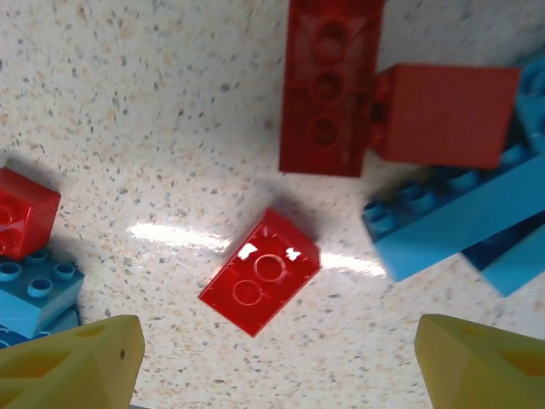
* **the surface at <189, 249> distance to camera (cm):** 16.7
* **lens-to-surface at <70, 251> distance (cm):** 17.5
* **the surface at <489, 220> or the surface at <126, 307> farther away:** surface at <126, 307>
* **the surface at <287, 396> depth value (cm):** 18.7
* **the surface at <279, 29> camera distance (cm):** 13.4
